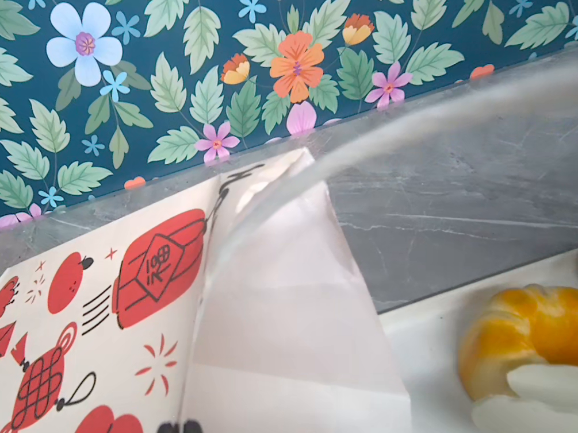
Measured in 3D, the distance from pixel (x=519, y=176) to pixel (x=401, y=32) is 0.226 meters.
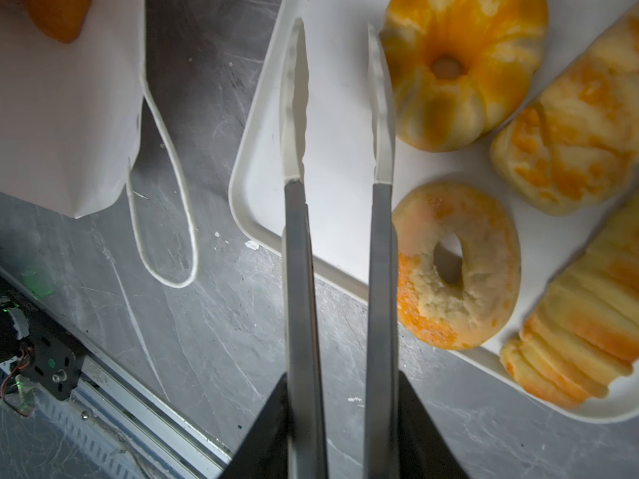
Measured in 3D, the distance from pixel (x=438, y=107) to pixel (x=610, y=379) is 0.168 meters.
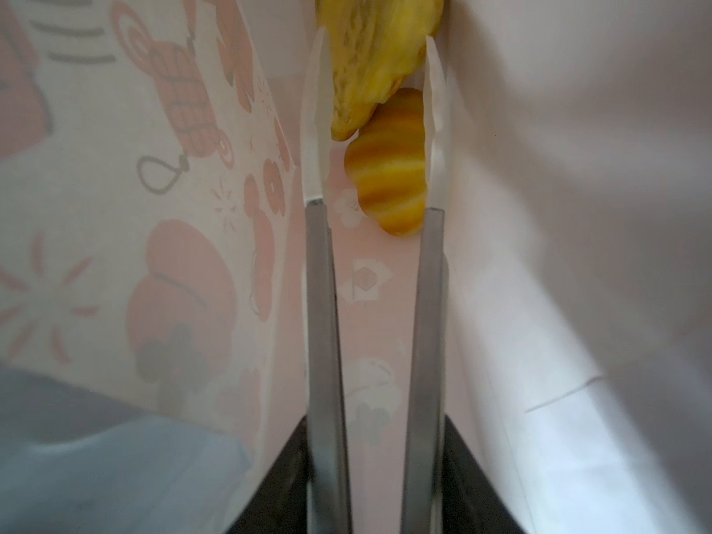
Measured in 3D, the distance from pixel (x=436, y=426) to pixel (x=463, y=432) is 0.198 meters.
